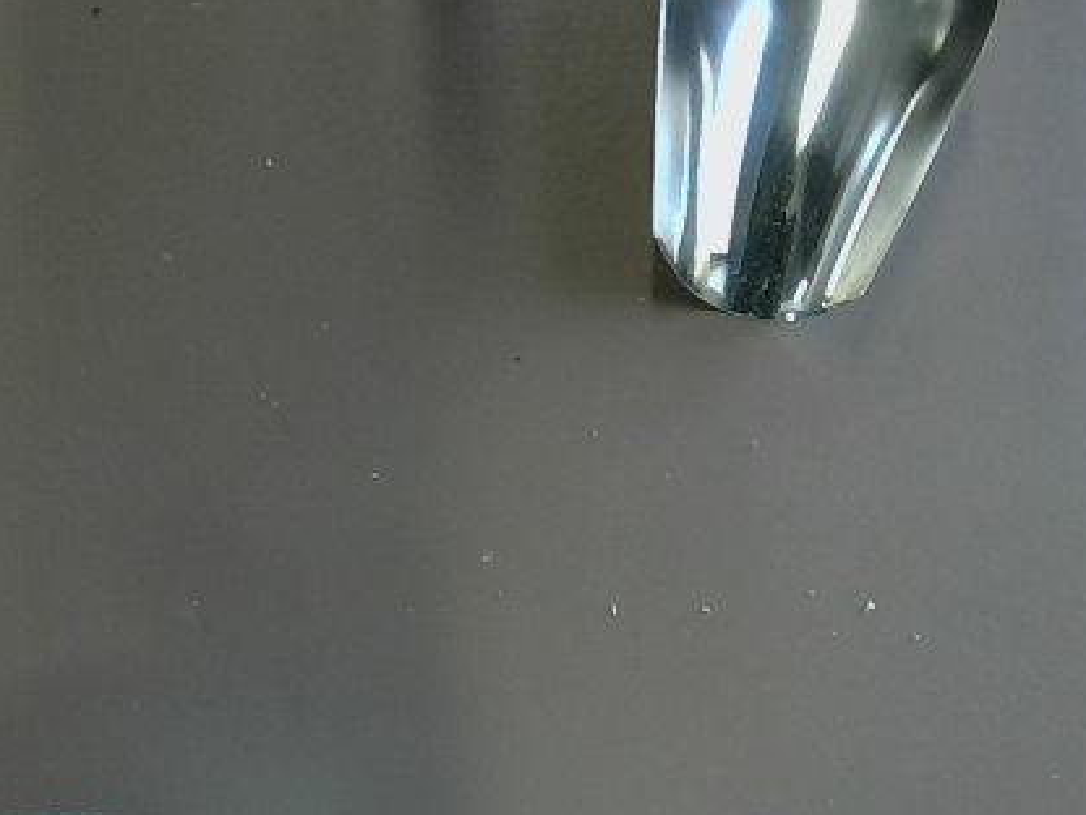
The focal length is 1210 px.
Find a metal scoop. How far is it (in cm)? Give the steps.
Pixel: (823, 69)
Endpoints: (656, 84), (964, 92)
Apparent span = √((964 − 656)² + (92 − 84)²) = 308 px
True span ≈ 9.1 cm
Depth = focal length × true span / apparent span = 1210 × 9.1 / 308 = 35.8 cm
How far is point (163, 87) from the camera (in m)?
0.37
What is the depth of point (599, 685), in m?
0.38
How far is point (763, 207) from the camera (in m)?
0.36
